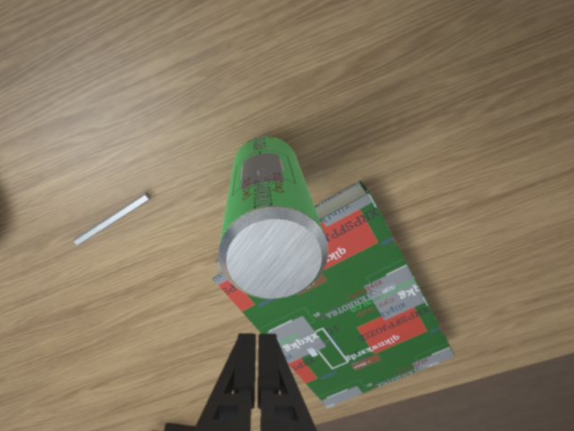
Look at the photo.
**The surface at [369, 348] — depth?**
approximately 34.8 cm

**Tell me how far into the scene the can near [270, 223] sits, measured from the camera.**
approximately 14.8 cm

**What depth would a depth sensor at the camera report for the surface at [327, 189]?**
approximately 29.1 cm

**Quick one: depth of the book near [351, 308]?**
approximately 32.0 cm

